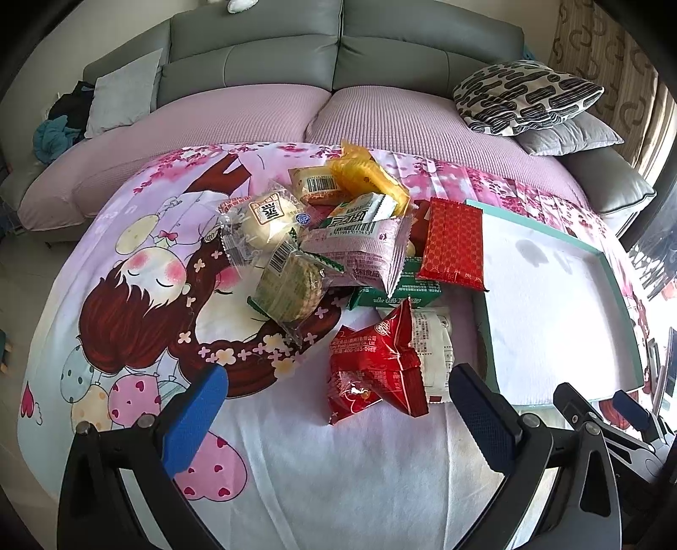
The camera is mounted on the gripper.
| pixel (360, 234) compared to pixel (306, 110), nearer | pixel (360, 234) |
| pixel (132, 172) compared to pixel (433, 483), nearer | pixel (433, 483) |
| pixel (436, 137) compared to pixel (158, 102), nearer | pixel (436, 137) |
| pixel (351, 137) camera distance | 0.44 m |
